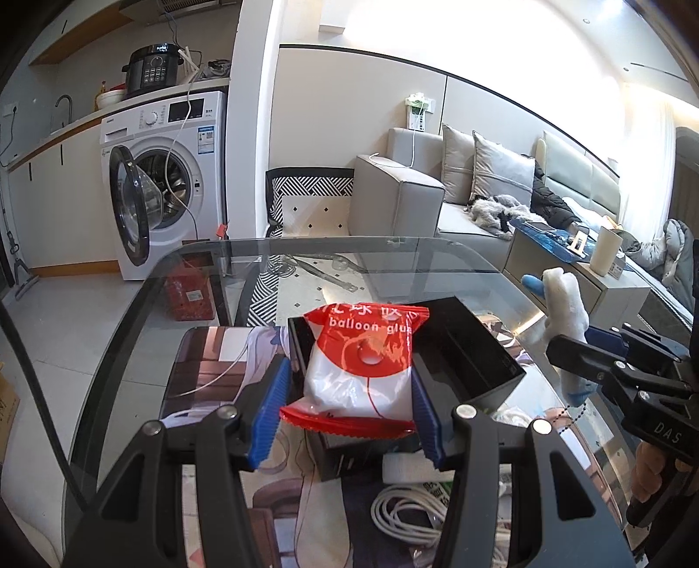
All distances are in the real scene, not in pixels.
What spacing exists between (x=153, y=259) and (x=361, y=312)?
1.27 m

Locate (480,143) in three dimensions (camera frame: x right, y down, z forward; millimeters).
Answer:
(720, -796, 1169)

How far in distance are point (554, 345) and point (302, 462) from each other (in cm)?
20.2

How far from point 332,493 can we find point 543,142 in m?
2.38

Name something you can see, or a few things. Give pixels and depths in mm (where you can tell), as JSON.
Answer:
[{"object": "picture mat", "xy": [219, 367], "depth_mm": 253}, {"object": "glass table", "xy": [437, 254]}, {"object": "grey sofa", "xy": [437, 192], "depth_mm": 887}, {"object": "open black box", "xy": [476, 350], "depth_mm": 246}, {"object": "coiled white cable", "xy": [415, 511]}, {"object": "washing machine", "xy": [166, 175], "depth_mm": 838}]

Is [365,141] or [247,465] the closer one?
[247,465]

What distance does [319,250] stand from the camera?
540 millimetres

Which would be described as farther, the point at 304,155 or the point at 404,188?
the point at 304,155

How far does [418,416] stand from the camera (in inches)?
3.63

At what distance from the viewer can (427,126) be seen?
1406mm

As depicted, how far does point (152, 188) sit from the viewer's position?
712mm

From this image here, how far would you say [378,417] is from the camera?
0.10 m

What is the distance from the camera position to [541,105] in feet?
4.37

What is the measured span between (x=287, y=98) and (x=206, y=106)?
0.66 m

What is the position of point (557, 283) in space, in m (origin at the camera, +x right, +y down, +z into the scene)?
(0.121, -0.004, 0.121)

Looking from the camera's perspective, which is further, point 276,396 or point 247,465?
point 276,396

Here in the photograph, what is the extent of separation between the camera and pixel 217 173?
0.91m

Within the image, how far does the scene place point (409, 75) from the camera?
4.002 feet
